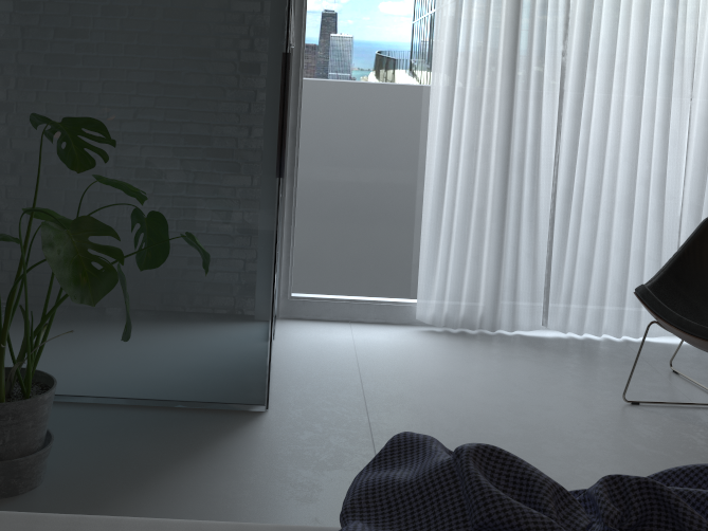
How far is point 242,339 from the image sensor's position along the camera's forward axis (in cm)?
334

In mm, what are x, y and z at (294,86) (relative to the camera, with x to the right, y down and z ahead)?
(-278, -842, 4336)

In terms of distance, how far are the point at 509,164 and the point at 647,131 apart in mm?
670

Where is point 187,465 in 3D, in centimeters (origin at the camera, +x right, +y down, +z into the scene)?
(-51, 60, 292)

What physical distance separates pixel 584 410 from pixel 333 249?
1469 mm

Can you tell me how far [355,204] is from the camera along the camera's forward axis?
4533mm

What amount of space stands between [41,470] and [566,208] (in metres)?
2.69

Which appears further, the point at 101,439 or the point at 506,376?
the point at 506,376

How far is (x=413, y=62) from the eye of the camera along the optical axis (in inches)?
173

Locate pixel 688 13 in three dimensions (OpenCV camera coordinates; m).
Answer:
(1.56, -1.17, 4.31)

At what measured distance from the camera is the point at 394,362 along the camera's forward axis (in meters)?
4.04

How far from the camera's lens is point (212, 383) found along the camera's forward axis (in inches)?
133

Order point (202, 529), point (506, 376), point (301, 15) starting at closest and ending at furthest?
point (202, 529) → point (506, 376) → point (301, 15)

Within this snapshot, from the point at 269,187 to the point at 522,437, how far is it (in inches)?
47.9

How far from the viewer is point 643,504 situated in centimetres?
146

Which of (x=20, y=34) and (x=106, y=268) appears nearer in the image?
(x=106, y=268)

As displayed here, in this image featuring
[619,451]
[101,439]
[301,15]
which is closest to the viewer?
[101,439]

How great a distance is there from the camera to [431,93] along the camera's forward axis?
431cm

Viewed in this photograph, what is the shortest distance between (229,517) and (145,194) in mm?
1031

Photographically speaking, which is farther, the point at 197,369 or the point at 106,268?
the point at 197,369

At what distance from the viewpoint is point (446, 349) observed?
427 cm

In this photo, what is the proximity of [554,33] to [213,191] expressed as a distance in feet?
6.36

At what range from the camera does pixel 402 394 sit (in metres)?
3.67
